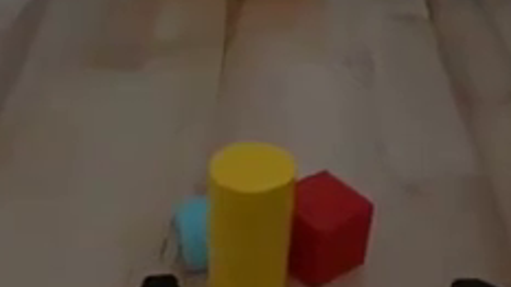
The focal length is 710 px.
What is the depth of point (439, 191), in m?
0.329
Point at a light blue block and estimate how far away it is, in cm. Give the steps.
Pixel: (187, 217)
Edge pixels: (191, 198), (191, 270)
Apparent size = 270 - 198 = 72 px
Real size ~ 2.9 cm
Distance = focal length * real size / apparent size = 710 * 2.9 / 72 = 28.6 cm
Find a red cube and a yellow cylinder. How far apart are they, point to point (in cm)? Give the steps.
Red cube: pixel (334, 211), depth ~ 26.7 cm
Yellow cylinder: pixel (251, 165), depth ~ 23.7 cm
Gap across the image ~ 3.5 cm
Depth gap = 26.7 - 23.7 = 3.0 cm
Distance = sqrt(gap across the image**2 + depth gap**2) = sqrt(3.5**2 + 3.0**2) = 4.6 cm
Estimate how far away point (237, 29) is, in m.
0.459
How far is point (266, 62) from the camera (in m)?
0.424
